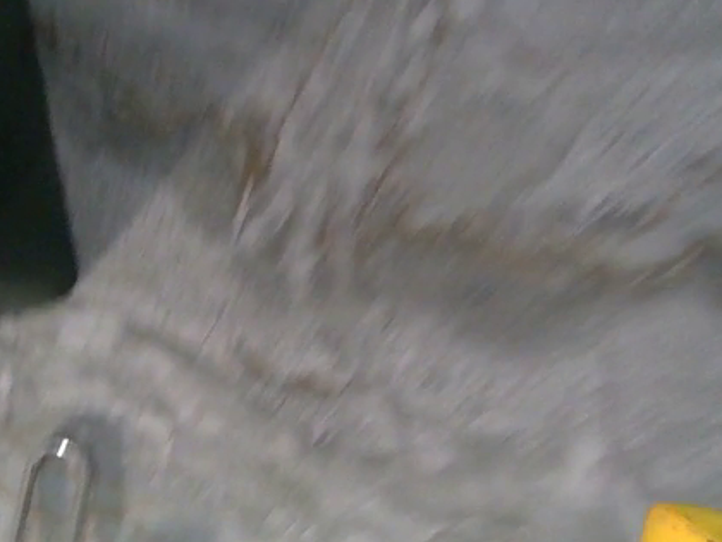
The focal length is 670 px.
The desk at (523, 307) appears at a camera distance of 8.7 inches.
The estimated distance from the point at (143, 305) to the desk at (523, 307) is 5.1 inches.
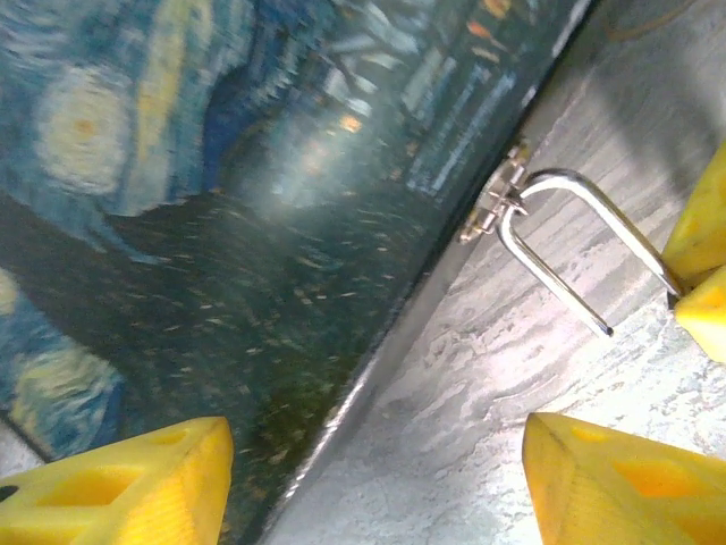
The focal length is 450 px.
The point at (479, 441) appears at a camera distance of 6.6 inches.
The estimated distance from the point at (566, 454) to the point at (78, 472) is 3.1 inches.
